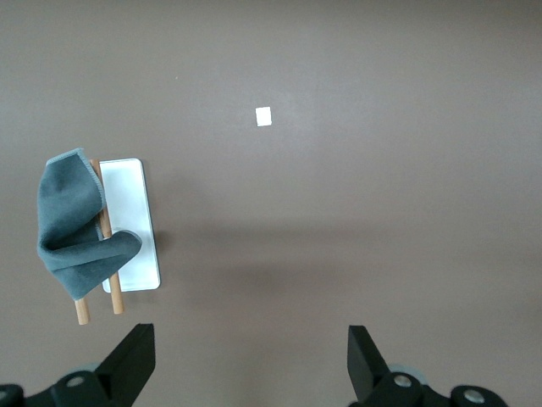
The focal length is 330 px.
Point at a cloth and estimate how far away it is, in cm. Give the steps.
Location: (74, 250)
Endpoints: (42, 175), (108, 277)
Apparent span = √((108 − 42)² + (277 − 175)²) = 121 px
Real span ≈ 16.9 cm
Distance = focal length × real span / apparent span = 330 × 16.9 / 121 = 46.1 cm
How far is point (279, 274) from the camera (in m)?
0.599
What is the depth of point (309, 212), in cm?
58.0
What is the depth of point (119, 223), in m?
0.588
